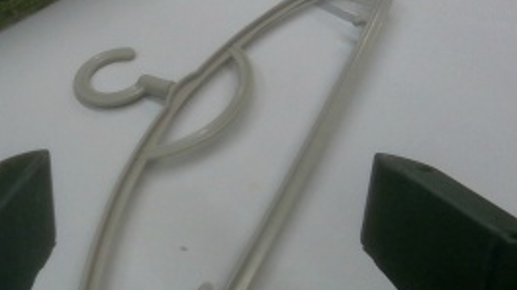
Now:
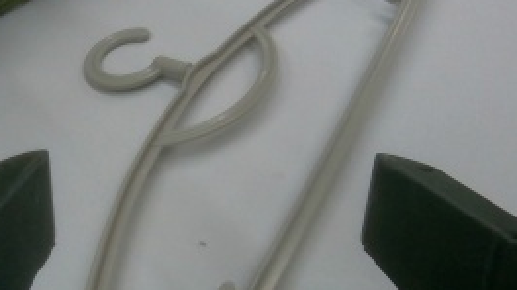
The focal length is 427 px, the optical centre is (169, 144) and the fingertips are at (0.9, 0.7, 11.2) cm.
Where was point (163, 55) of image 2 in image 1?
[148, 74]
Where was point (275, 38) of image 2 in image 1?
[250, 58]
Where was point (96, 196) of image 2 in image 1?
[87, 207]
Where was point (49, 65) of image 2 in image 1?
[41, 82]
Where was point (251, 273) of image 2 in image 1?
[227, 274]
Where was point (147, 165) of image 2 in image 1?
[133, 177]
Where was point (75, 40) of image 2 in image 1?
[65, 58]
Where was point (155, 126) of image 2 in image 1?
[141, 140]
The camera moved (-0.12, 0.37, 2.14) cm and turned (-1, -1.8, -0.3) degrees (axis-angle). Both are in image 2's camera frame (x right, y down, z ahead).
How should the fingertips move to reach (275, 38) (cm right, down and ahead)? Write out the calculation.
In image 1: (250, 58)
Lens distortion: small, but the parallax is too slight for a reliable depth
Estimated depth ≈ 29.4 cm
Right of the camera = (x - centre x) * depth / focal length = (275 - 169) * 29.4 / 427 = 7.3 cm
Down from the camera = (y - centre y) * depth / focal length = (38 - 144) * 29.4 / 427 = -7.3 cm
Offset = (right, down, depth) - fingertips = (7.3, -7.3, 29.4) - (0.9, 0.7, 11.2) = (6.4, -8.0, 18.2) cm
Between the fingers? no
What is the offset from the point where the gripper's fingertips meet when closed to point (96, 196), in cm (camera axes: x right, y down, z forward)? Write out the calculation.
In image 1: (87, 207)
Lens distortion: small
With the camera's turn undone = (87, 207) rotated by (1, 1.8, 0.3) degrees = (101, 199)
Parallax in x = 101 - 96 = 5 px, too small to triangulate
Estimated depth ≈ 23.1 cm
Right of the camera = (x - centre x) * depth / focal length = (96 - 169) * 23.1 / 427 = -3.9 cm
Down from the camera = (y - centre y) * depth / focal length = (196 - 144) * 23.1 / 427 = 2.8 cm
Offset = (right, down, depth) - fingertips = (-3.9, 2.8, 23.1) - (0.9, 0.7, 11.2) = (-4.8, 2.1, 11.9) cm
Between the fingers? no
